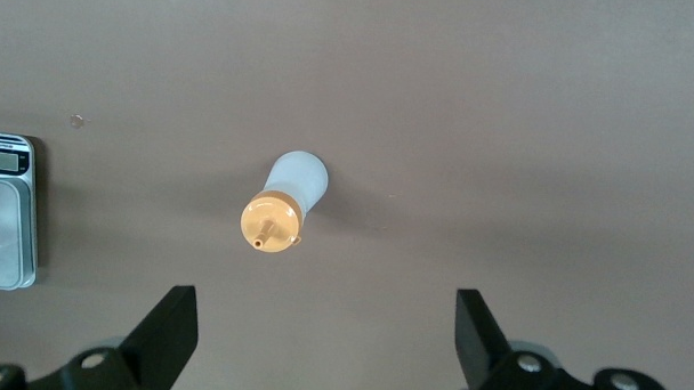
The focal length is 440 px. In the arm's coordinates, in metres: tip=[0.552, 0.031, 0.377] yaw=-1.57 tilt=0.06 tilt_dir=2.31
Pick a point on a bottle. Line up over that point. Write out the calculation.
Bottle: pixel (296, 184)
Spot straight below the gripper: (361, 137)
Offset right in the picture ≈ -0.064 m
Offset up in the picture ≈ -0.032 m
Picture right, in the arm's axes = (cos(yaw), sin(yaw)) = (cos(-1.57), sin(-1.57)) = (0.001, -1.000)
Picture up, in the arm's axes = (-sin(yaw), cos(yaw)) = (1.000, 0.001)
Move = offset right × picture right + offset up × picture up = -0.064 × (0.001, -1.000) + (-0.032) × (1.000, 0.001) = (-0.032, 0.064) m
New position = tip + move = (0.552, 0.031) + (-0.032, 0.064) = (0.520, 0.095) m
Distance to move = √((-0.032)² + 0.064²) = 0.072 m
Already lined up (within 0.02 m)? 0.072 ≥ 0.02, so no
